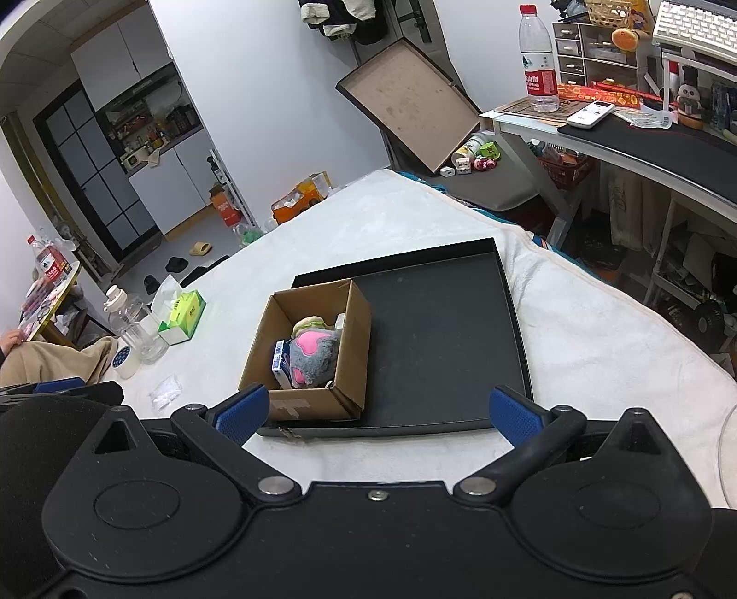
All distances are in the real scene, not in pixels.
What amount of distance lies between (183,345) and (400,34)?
1.510 metres

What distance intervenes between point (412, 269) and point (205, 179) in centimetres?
269.2

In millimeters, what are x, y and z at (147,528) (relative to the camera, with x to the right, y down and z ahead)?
(-37, 36, 37)

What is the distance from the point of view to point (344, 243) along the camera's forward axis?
833 millimetres

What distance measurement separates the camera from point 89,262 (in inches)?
100.87

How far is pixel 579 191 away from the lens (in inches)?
33.21

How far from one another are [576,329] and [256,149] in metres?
1.766

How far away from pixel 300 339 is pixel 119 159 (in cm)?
336.6

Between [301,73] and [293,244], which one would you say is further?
[301,73]

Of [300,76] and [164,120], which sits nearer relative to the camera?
[300,76]

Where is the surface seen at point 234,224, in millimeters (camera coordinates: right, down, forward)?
(-1053, -585, 2352)

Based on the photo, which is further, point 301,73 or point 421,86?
point 301,73

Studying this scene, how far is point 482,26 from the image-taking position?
843 mm

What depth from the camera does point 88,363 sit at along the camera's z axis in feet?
2.469

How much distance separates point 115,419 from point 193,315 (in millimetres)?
840

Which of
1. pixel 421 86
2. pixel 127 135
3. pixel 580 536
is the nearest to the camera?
pixel 580 536

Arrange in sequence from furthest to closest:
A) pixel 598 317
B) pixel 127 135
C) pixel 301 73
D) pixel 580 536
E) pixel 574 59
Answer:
pixel 127 135 > pixel 301 73 > pixel 574 59 > pixel 598 317 > pixel 580 536

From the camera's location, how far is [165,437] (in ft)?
0.250

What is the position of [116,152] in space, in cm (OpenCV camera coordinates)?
(-251.5, -145.6, 236.8)

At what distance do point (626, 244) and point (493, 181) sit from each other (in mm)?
418

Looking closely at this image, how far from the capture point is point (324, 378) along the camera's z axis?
50.1 cm

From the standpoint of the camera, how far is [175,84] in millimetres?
2325

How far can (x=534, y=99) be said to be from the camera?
52.7cm
